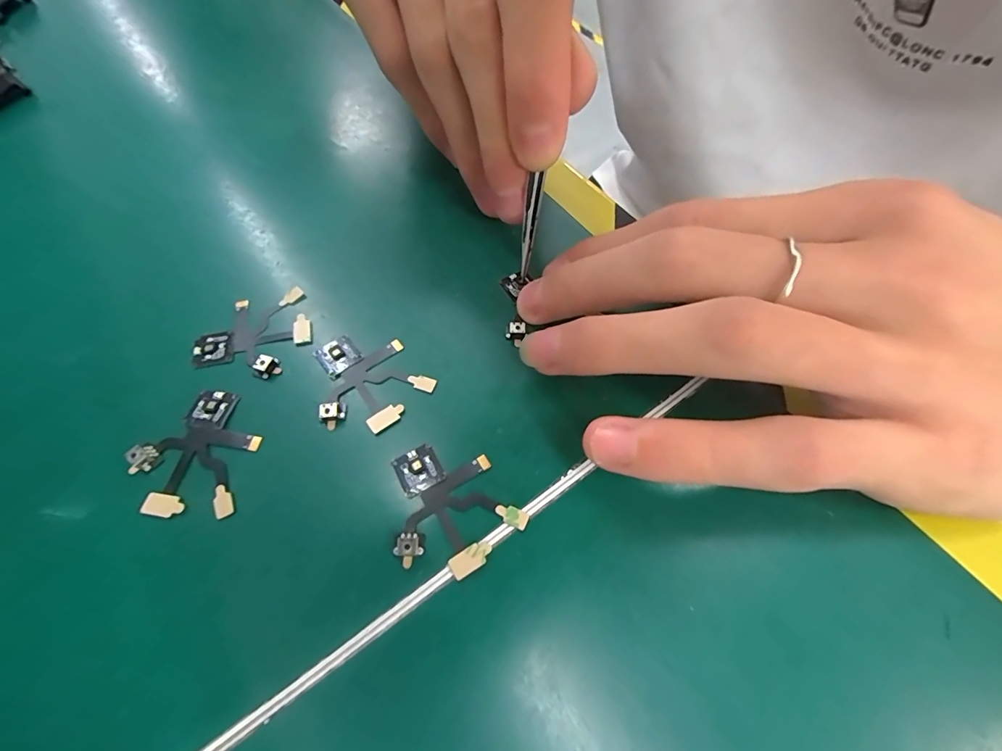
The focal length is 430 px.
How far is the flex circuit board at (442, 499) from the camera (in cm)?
11.2
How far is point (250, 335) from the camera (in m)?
0.134
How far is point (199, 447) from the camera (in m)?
0.116
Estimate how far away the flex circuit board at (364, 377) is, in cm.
13.0
